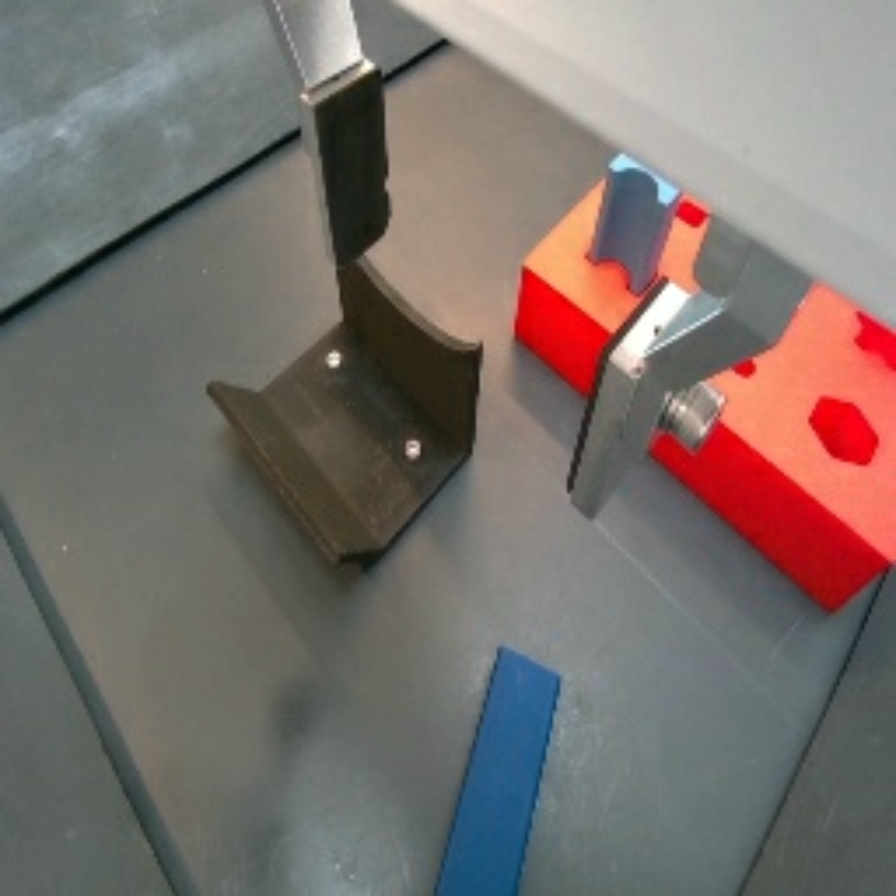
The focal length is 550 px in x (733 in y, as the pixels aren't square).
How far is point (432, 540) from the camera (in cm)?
31.7
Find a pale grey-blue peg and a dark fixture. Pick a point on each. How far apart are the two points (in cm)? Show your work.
Pale grey-blue peg: pixel (635, 218), depth ≈ 32.6 cm
Dark fixture: pixel (351, 439), depth ≈ 33.9 cm
Offset in the image plane ≈ 19.8 cm
Depth offset = 33.9 - 32.6 = 1.3 cm
Straight-line distance = √(offset in the image plane² + depth offset²) = √(19.8² + 1.3²) = 19.8 cm
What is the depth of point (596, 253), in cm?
34.5
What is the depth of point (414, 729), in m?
0.271
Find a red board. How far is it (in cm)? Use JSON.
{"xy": [754, 439], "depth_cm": 29.0}
